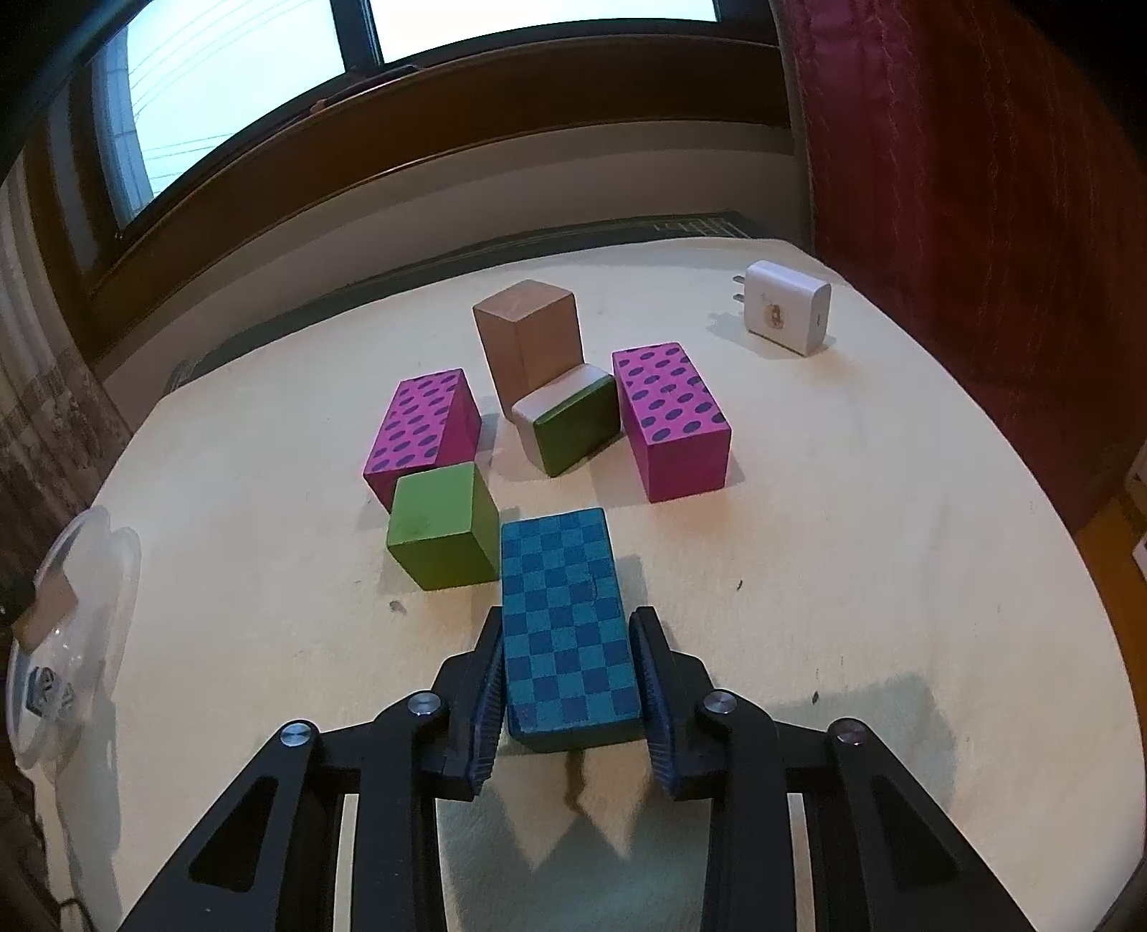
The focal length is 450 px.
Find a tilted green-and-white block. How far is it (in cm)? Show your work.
Location: (569, 419)
Endpoints: (550, 382), (593, 454)
Size in pixels = √((593 - 550)² + (454 - 382)²) = 84 px
Physical size ≈ 3.3 cm
Distance from the camera = focal length · physical size / size in pixels = 450 · 3.3 / 84 = 17.7 cm
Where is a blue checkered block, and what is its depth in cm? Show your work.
Location: (567, 624)
Endpoints: (502, 642), (626, 622)
Size in pixels = √((626 - 502)² + (642 - 622)²) = 126 px
Physical size ≈ 3.0 cm
Distance from the camera = focal length · physical size / size in pixels = 450 · 3.0 / 126 = 10.7 cm
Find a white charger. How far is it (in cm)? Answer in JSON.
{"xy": [788, 304], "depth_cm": 19.1}
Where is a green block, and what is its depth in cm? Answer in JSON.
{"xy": [444, 528], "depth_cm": 12.8}
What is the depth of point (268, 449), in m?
0.230
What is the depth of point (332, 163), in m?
0.316
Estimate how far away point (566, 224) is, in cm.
42.3
